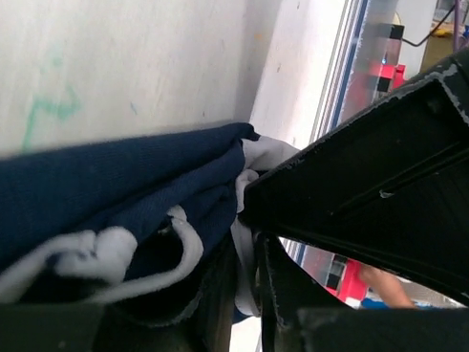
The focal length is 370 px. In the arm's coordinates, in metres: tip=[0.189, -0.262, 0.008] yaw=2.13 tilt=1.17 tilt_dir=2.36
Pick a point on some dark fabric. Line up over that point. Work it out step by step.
Dark fabric: at (18, 202)
Where the gripper would land: (228, 222)
Error right in the image ≈ -0.071 m
Error up in the image ≈ 0.070 m
Image right, in the arm's axes = (cos(yaw), sin(yaw)) = (cos(2.13), sin(2.13)) = (-0.531, 0.848)
Image up, in the arm's axes = (-sin(yaw), cos(yaw)) = (-0.848, -0.531)
Move = error right × image right + error up × image up = -0.071 × (-0.531, 0.848) + 0.070 × (-0.848, -0.531) = (-0.022, -0.097) m
New position = tip + move = (0.189, -0.262) + (-0.022, -0.097) = (0.167, -0.359) m
Length of the move = √((-0.022)² + (-0.097)²) = 0.099 m
Already lined up (within 0.02 m)? 0.099 ≥ 0.02, so no
